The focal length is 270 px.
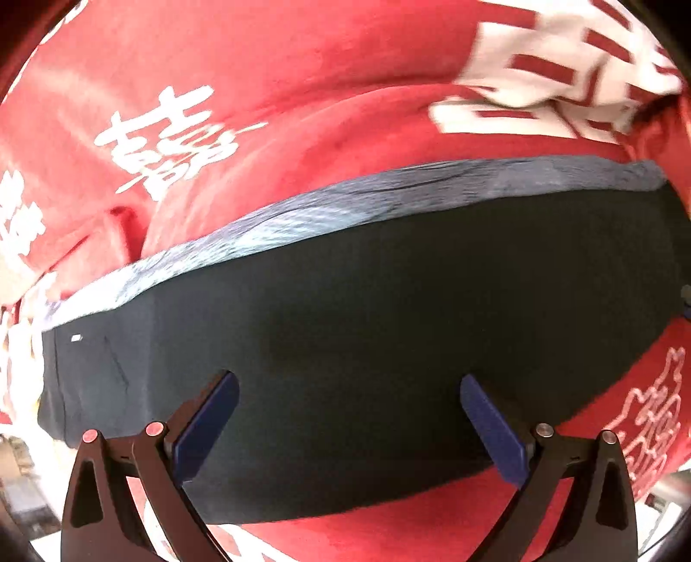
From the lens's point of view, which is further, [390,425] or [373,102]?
[373,102]

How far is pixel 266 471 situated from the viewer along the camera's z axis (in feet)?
0.421

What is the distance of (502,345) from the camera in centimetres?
12.2

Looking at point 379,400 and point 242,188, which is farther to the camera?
point 242,188

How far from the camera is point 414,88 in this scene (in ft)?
0.541

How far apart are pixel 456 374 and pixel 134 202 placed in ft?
1.270

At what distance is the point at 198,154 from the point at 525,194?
30.5 centimetres

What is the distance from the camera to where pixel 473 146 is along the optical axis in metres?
0.170

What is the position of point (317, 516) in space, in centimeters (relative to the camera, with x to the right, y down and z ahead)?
(-1.8, 13.1, 11.6)

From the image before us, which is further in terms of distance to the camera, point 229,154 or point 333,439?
point 229,154

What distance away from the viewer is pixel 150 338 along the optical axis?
0.545 feet

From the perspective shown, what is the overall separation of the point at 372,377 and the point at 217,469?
0.401 feet

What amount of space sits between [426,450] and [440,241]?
0.373 ft

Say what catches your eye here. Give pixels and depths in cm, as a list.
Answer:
- waistband (302,212): 15.1 cm

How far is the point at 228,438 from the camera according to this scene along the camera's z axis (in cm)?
13.8

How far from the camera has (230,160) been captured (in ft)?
0.712

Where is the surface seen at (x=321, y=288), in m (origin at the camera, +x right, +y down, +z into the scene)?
(-0.015, -0.003, 0.149)

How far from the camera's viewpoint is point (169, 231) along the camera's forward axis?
20.9 cm
